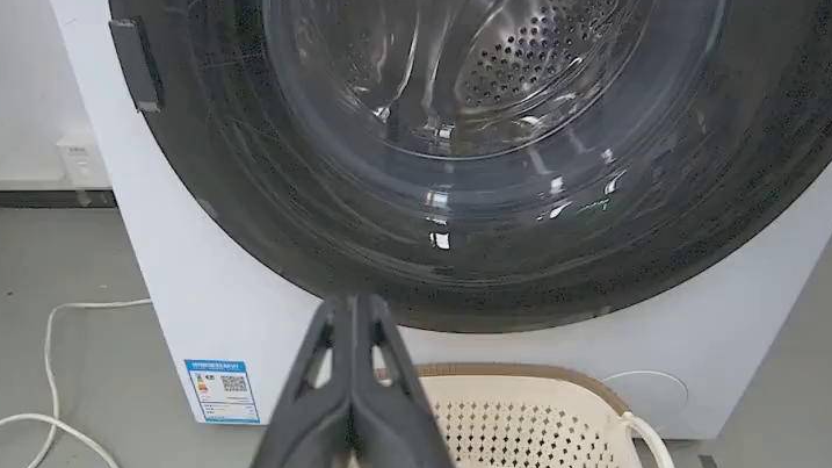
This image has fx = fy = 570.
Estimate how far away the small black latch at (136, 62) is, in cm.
35.6
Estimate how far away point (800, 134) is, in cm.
36.2
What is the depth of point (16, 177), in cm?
115.0
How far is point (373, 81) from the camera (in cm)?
45.2
